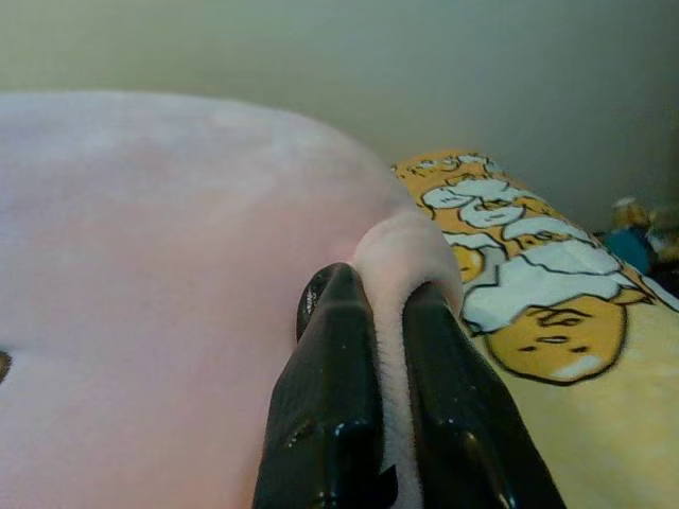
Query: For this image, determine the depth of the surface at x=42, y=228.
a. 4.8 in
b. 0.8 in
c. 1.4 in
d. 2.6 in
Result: a
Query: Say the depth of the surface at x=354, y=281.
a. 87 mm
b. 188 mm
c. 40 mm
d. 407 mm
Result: a
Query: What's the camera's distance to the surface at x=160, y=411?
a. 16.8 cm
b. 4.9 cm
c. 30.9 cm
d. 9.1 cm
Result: d
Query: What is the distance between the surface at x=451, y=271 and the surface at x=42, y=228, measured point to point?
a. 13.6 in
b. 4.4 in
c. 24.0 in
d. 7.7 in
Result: b
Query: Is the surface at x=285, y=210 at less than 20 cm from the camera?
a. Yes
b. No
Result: a
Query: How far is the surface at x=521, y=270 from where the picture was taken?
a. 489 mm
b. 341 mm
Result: a
